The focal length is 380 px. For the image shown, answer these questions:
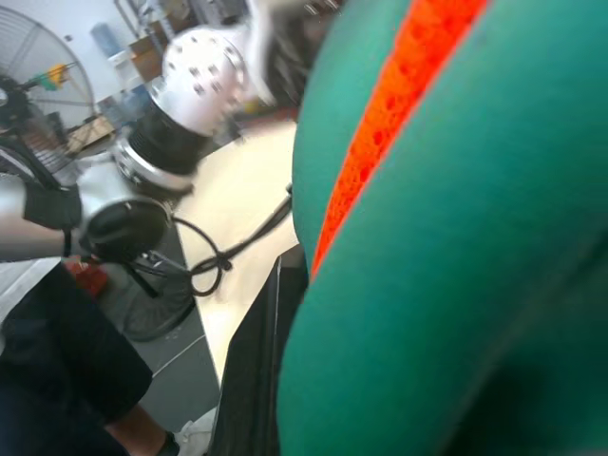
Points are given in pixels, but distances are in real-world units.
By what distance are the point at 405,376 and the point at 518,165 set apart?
2.8 centimetres

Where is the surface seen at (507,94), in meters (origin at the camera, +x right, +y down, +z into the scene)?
(0.022, -0.014, 0.039)

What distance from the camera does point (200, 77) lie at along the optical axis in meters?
0.246

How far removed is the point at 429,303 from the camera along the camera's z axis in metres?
0.045

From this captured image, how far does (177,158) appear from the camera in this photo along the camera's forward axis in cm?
27.6

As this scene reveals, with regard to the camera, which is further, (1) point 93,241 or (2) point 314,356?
(1) point 93,241

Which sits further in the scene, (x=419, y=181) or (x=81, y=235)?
(x=81, y=235)

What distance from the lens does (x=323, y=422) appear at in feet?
0.168

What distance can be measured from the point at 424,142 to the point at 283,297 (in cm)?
4.1

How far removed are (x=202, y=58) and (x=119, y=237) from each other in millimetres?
140

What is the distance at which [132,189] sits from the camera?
277 millimetres

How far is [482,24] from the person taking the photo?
4.2 centimetres

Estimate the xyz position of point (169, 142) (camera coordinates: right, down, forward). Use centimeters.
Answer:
(-9.3, -6.1, 26.8)

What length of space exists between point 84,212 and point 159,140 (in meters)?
0.076

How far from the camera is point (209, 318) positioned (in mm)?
343

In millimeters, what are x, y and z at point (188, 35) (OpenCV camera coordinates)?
(-73, -127, 247)

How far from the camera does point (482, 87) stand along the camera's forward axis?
4.1cm

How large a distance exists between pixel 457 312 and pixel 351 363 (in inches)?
0.59

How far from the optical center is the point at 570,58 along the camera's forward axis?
37mm

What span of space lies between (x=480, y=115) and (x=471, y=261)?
0.016 metres

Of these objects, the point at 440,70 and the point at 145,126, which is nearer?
the point at 440,70
